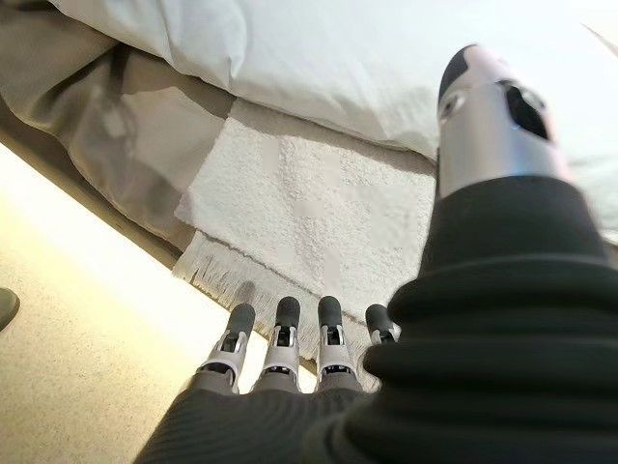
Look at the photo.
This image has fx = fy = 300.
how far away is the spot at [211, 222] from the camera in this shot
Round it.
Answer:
About 33 cm from the camera.
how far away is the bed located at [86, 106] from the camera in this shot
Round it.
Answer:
About 33 cm from the camera.
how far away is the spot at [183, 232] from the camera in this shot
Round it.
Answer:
About 34 cm from the camera.
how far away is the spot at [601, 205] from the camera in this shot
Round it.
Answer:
About 28 cm from the camera.
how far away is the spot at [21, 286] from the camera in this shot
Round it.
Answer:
About 46 cm from the camera.
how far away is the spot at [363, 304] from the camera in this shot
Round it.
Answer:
About 30 cm from the camera.
